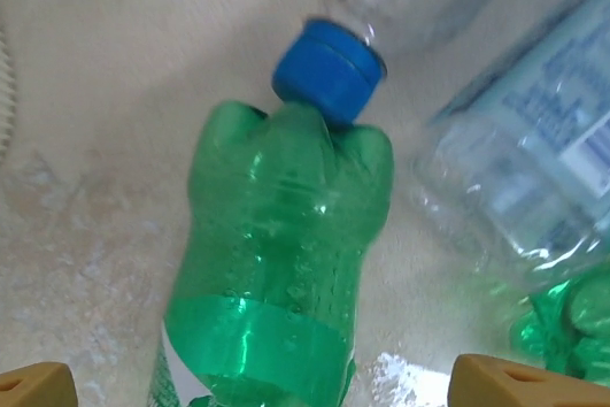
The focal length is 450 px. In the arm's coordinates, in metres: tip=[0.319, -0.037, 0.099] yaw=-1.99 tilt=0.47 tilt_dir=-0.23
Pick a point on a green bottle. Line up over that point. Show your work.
Green bottle: pixel (263, 320)
Spot straight below the gripper: (265, 345)
Offset right in the image ≈ -0.001 m
Offset up in the image ≈ 0.006 m
Image right, in the arm's axes = (cos(yaw), sin(yaw)) = (cos(-1.99), sin(-1.99)) = (-0.407, -0.913)
Image up, in the arm's axes = (-sin(yaw), cos(yaw)) = (0.913, -0.407)
Move = offset right × image right + offset up × image up = -0.001 × (-0.407, -0.913) + 0.006 × (0.913, -0.407) = (0.006, -0.002) m
New position = tip + move = (0.319, -0.037) + (0.006, -0.002) = (0.325, -0.039) m
Distance to move = √(0.006² + (-0.002)²) = 0.006 m
Already lined up (within 0.02 m)? 0.006 < 0.02, so yes
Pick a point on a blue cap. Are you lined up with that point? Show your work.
Blue cap: pixel (327, 61)
Spot straight below the gripper: (265, 345)
Offset right in the image ≈ 0.018 m
Offset up in the image ≈ 0.078 m
Image right, in the arm's axes = (cos(yaw), sin(yaw)) = (cos(-1.99), sin(-1.99)) = (-0.407, -0.913)
Image up, in the arm's axes = (-sin(yaw), cos(yaw)) = (0.913, -0.407)
Move = offset right × image right + offset up × image up = 0.018 × (-0.407, -0.913) + 0.078 × (0.913, -0.407) = (0.064, -0.048) m
New position = tip + move = (0.319, -0.037) + (0.064, -0.048) = (0.383, -0.085) m
Distance to move = √(0.064² + (-0.048)²) = 0.080 m
Lined up (within 0.02 m)? 0.080 ≥ 0.02, so no
